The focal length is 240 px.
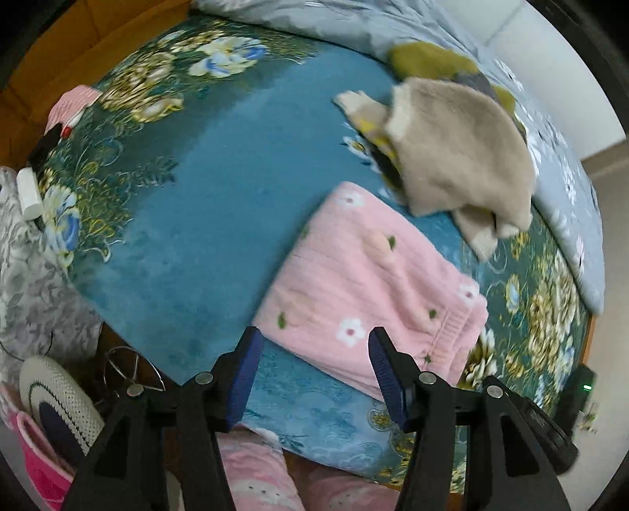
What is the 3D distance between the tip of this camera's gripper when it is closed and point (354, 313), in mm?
159

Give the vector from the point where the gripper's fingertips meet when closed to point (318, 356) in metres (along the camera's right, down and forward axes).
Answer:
(0.007, 0.069, 0.149)

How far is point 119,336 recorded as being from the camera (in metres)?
0.27

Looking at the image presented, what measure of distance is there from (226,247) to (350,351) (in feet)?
0.70

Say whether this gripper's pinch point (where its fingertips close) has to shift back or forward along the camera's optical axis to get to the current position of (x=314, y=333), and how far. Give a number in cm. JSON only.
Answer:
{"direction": "forward", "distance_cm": 14.7}

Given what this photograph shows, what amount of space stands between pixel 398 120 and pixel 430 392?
16.62 inches

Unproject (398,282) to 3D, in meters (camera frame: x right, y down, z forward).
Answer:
(0.107, 0.015, 0.289)

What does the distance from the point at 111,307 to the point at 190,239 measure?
0.573ft

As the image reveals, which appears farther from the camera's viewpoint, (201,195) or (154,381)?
(154,381)

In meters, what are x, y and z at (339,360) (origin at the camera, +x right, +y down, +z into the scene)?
(0.033, 0.109, 0.278)

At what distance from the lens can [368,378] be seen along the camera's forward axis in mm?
293

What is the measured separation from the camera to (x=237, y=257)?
0.32 meters

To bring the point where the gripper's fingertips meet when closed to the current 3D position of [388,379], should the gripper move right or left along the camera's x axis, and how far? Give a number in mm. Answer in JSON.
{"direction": "right", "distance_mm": 31}

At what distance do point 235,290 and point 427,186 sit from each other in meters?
0.32

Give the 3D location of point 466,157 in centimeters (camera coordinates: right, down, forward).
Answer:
(26.1, -19.1, 31.6)

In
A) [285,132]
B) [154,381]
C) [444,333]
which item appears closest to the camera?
[444,333]

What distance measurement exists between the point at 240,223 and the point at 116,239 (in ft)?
0.69

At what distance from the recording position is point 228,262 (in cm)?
31.6

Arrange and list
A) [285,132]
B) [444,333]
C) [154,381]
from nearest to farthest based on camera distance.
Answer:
[444,333], [285,132], [154,381]

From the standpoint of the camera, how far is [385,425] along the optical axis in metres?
0.32

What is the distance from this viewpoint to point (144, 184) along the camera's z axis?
0.31 m

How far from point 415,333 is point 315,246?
0.17 meters

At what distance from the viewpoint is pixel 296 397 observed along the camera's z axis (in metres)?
0.30

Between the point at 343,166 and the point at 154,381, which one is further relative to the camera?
the point at 154,381

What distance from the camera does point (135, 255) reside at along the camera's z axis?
29.1 cm

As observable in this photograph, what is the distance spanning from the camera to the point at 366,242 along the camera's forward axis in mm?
284
